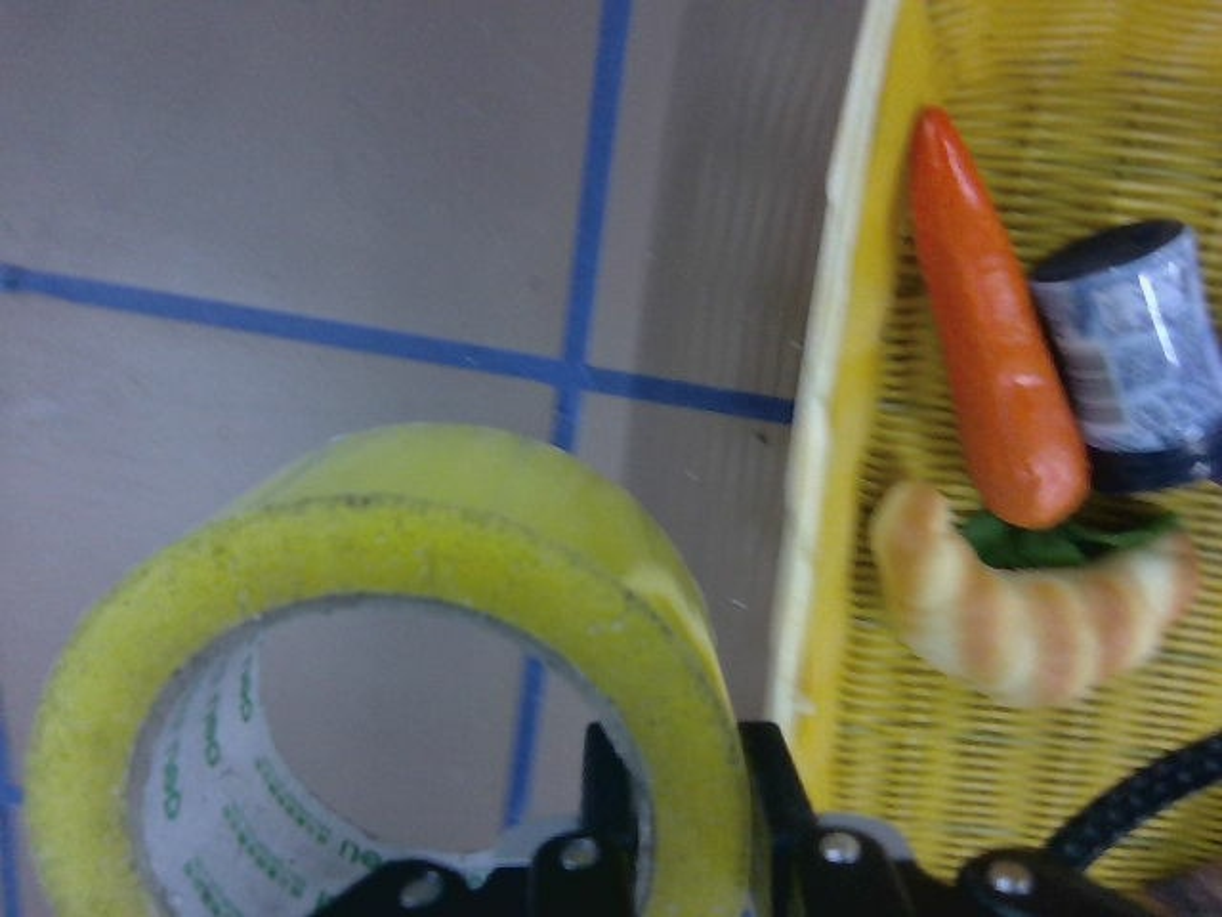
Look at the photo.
[INFO] the carrot overall length: 13.9cm
[INFO] camera depth of the carrot: 30.1cm
